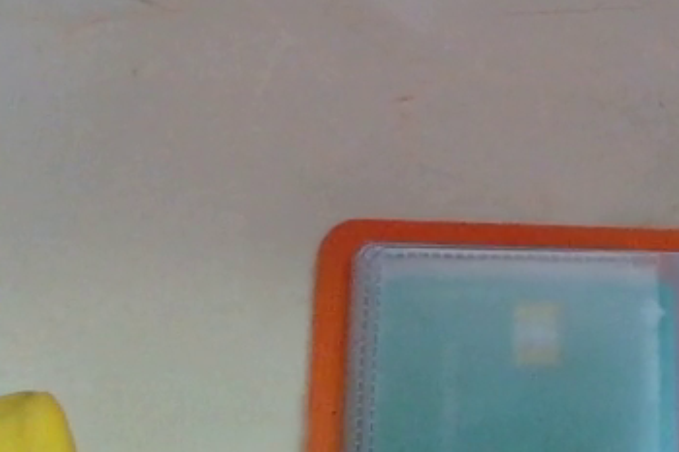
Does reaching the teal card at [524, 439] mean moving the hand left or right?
right
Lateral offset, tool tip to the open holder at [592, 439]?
right by 0.027 metres
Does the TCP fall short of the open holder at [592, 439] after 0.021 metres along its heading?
yes
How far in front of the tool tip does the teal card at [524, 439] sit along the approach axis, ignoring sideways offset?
0.033 metres
